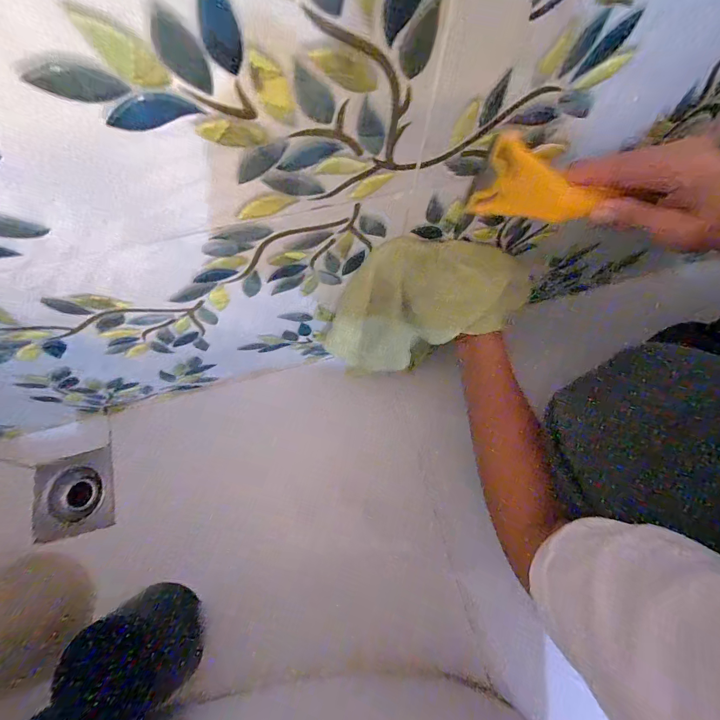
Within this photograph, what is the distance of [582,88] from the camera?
225 millimetres

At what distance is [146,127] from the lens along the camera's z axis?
178mm

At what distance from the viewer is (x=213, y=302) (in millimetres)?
332

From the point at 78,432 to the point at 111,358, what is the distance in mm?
206

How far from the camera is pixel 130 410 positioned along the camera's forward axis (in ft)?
1.730

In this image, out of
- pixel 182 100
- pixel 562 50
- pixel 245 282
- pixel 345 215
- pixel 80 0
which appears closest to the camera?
pixel 80 0

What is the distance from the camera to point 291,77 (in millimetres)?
176

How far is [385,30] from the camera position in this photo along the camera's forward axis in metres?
0.168

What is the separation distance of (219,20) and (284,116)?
4.8 cm

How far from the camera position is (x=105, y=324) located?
31.9cm

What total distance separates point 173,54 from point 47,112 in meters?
0.063

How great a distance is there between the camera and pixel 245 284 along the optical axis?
32.3cm

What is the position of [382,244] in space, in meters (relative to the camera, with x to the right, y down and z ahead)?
(0.020, -0.102, 0.319)

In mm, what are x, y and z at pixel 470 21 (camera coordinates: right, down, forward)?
(53, -162, 174)

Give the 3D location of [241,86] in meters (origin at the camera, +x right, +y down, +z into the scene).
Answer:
(-0.056, -0.130, 0.173)

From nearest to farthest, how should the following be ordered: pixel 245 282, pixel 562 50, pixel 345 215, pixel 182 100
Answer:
pixel 182 100 < pixel 562 50 < pixel 345 215 < pixel 245 282

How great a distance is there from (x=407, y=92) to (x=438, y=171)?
69mm

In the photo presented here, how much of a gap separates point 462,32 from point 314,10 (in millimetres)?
75

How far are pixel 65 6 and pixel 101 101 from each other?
0.034 m

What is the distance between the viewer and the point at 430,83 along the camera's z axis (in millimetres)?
197

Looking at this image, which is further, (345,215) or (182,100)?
(345,215)

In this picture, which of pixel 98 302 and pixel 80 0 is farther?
pixel 98 302

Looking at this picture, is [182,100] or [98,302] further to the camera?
[98,302]
